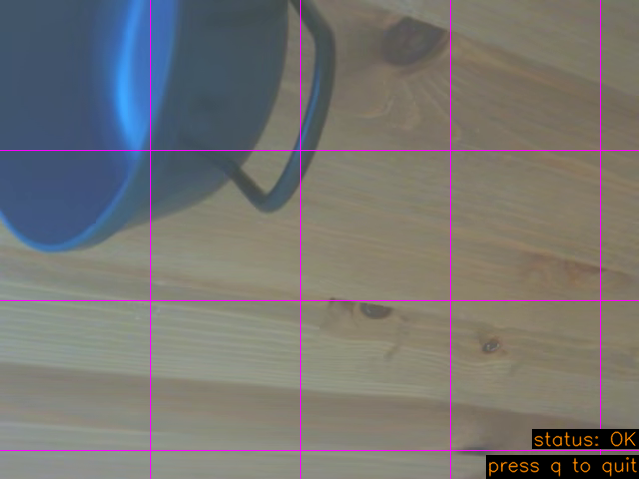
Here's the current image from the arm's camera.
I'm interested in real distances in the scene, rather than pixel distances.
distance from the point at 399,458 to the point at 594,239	0.171 m.
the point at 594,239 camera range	0.338 m.
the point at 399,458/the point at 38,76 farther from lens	The point at 399,458.
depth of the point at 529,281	0.340 m.
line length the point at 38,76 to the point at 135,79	0.033 m.
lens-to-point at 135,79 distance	0.232 m.
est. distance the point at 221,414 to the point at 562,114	0.230 m.
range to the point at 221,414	0.326 m.
